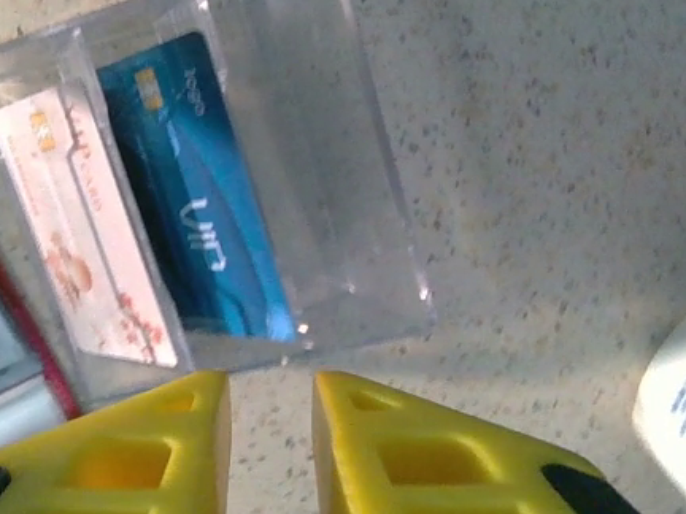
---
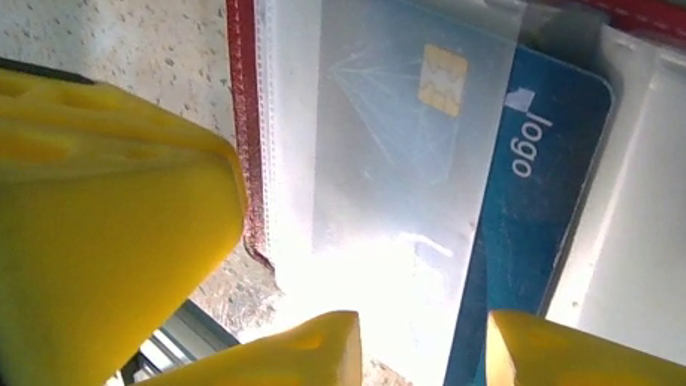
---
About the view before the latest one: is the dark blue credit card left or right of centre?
left
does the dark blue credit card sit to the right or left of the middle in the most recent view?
right
